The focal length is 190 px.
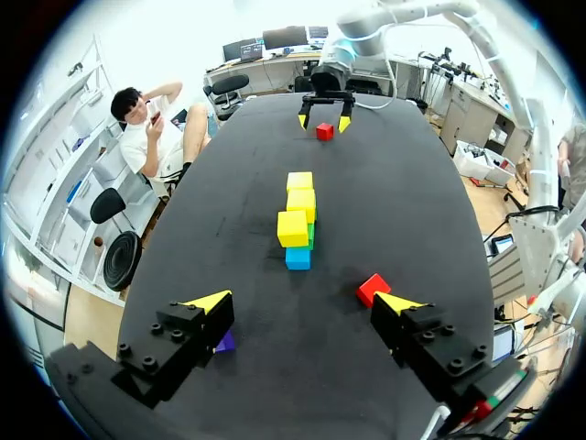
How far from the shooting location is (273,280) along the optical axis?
26.3 cm

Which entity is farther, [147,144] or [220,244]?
[147,144]

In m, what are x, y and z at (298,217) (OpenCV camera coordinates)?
(-0.004, -0.007, 0.207)

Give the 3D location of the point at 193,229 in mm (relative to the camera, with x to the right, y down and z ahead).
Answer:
(-205, 10, 325)

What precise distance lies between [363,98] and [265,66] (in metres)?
2.528

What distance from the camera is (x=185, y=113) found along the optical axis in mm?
1731

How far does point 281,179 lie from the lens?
371 millimetres

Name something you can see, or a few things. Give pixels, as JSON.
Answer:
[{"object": "loose red cube", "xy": [372, 289]}, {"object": "purple cube", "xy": [224, 343]}]

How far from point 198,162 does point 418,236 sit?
53.3cm

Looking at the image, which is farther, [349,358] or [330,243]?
[330,243]

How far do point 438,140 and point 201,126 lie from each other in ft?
3.573

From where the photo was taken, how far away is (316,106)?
547mm

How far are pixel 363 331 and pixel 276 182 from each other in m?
0.297

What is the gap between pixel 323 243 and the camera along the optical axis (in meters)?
0.288

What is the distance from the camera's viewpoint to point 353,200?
1.070 feet

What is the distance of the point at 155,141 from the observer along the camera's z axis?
85.9cm

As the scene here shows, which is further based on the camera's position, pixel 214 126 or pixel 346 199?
pixel 214 126

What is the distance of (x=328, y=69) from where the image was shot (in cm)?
33.5
